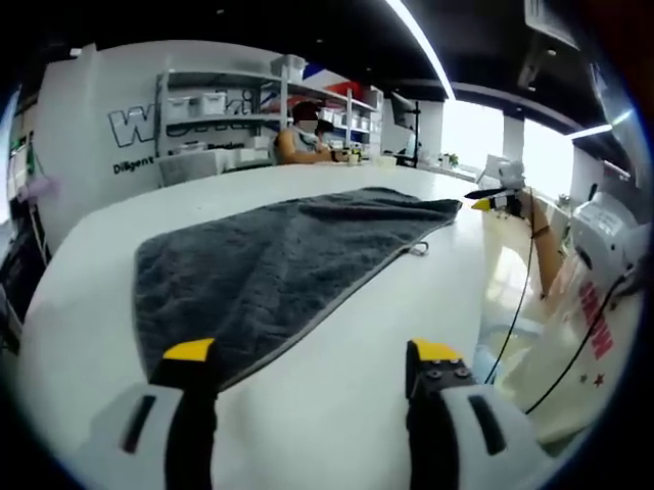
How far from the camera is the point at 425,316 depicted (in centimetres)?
18.9

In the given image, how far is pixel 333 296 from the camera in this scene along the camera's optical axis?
213mm

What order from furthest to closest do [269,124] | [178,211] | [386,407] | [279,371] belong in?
[269,124]
[178,211]
[279,371]
[386,407]

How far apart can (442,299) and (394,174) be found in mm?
1081

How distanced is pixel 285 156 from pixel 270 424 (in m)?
1.626

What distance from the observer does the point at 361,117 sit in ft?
12.777

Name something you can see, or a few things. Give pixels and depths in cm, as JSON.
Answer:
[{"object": "dark grey towel", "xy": [276, 260], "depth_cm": 26.1}, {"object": "white table", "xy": [337, 398], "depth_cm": 11.9}]

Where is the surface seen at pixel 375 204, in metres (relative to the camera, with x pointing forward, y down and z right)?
(0.485, -0.093, 0.130)

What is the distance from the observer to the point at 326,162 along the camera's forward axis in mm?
1463

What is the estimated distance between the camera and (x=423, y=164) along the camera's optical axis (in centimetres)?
301.6

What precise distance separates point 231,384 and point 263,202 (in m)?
0.453

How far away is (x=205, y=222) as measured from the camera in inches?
14.90

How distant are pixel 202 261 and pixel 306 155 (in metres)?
1.370

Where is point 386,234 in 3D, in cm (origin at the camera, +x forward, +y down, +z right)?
(34.2, -1.7, 11.1)

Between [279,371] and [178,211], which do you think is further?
[178,211]

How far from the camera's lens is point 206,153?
1069 millimetres

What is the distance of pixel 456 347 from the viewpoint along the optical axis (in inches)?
5.87

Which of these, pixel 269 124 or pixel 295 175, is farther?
pixel 269 124
